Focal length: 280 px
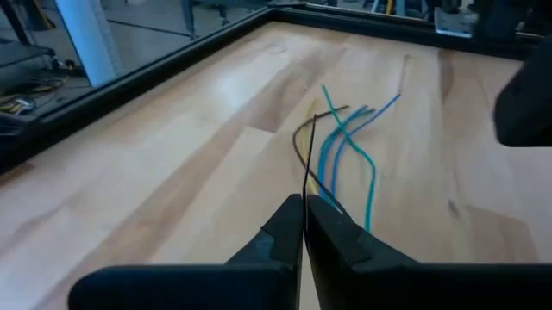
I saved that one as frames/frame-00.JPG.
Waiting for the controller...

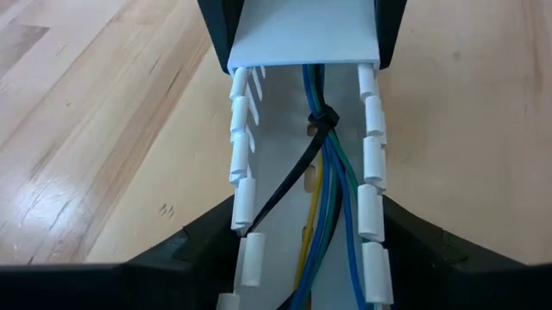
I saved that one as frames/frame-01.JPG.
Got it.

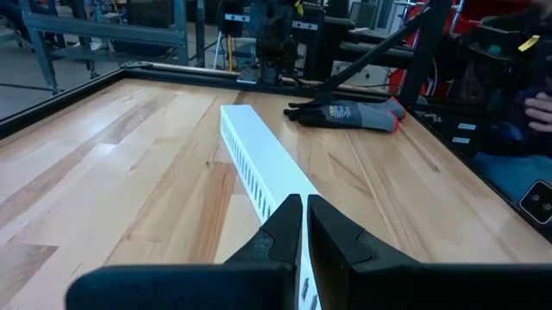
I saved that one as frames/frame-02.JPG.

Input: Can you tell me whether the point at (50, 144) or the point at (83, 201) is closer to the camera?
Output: The point at (83, 201).
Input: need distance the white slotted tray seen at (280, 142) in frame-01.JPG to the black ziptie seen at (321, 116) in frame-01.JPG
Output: 1.1 inches.
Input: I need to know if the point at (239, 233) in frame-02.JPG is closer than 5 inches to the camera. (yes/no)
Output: No.
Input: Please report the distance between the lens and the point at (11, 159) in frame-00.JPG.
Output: 7.9 inches.
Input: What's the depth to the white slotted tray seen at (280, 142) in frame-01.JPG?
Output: 6.0 inches.
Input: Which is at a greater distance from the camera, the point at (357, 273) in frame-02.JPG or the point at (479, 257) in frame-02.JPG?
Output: The point at (479, 257) in frame-02.JPG.
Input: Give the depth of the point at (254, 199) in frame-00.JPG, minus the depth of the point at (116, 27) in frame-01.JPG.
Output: -1.7 inches.
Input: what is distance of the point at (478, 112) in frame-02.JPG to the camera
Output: 31.7 inches.
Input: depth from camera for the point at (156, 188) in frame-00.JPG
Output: 7.5 inches.
